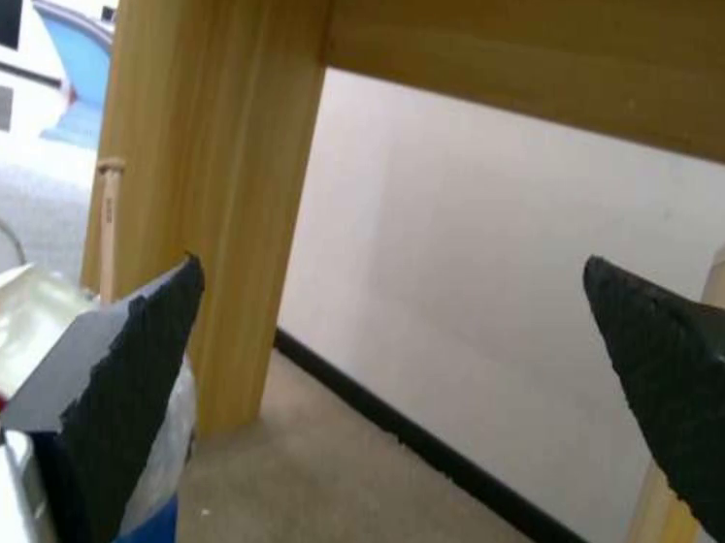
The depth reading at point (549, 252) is 34.2 inches.
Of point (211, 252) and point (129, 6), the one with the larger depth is point (211, 252).
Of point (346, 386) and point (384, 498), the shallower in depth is point (384, 498).
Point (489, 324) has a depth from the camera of 36.7 inches.
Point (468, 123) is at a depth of 37.9 inches.
